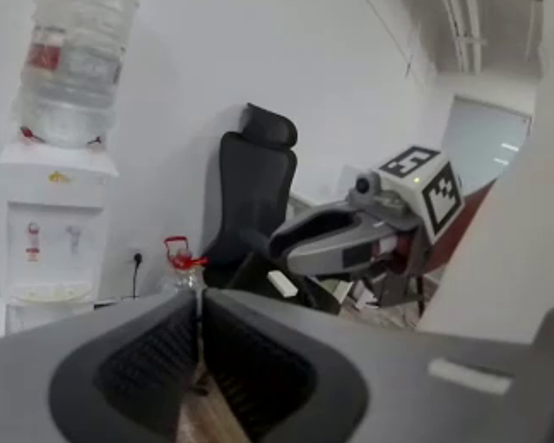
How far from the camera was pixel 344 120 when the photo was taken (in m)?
1.70

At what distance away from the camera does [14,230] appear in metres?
0.41

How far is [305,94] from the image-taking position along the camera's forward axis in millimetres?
1325

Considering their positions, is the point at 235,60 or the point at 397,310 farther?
the point at 397,310

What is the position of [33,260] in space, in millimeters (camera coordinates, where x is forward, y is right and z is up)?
(499, -630, -142)

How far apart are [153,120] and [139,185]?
263mm

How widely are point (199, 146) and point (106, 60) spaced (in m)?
0.58

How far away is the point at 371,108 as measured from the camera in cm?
191.5

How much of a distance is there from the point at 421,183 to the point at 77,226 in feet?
2.34

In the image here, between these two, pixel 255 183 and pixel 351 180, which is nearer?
pixel 255 183

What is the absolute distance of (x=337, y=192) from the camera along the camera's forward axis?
1660 mm

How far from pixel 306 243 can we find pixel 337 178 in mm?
1757

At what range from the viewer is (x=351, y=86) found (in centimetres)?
161.3

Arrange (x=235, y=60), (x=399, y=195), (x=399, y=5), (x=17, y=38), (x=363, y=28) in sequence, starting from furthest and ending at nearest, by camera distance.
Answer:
(x=399, y=5)
(x=363, y=28)
(x=235, y=60)
(x=17, y=38)
(x=399, y=195)

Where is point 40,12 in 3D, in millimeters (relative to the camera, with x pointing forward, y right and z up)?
(285, -491, 454)

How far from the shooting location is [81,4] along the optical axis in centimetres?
31.3

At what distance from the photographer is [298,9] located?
105.7cm

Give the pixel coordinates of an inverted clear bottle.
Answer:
[76, 50]
